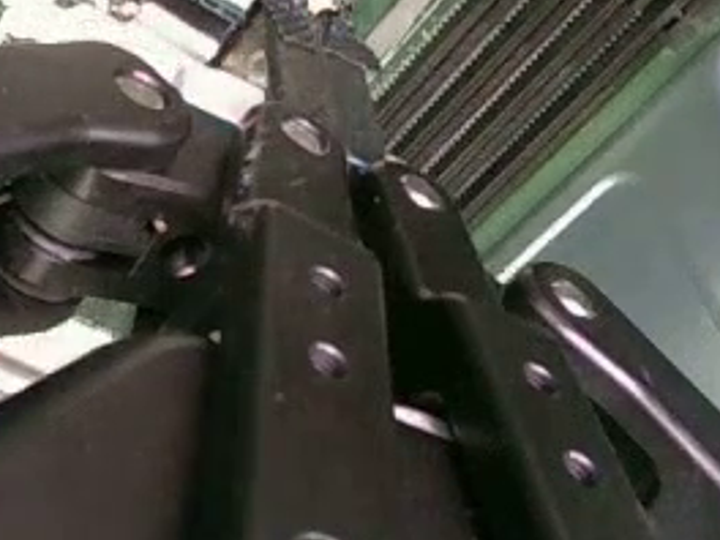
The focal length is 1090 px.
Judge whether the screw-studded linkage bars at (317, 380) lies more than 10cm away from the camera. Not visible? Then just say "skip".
no
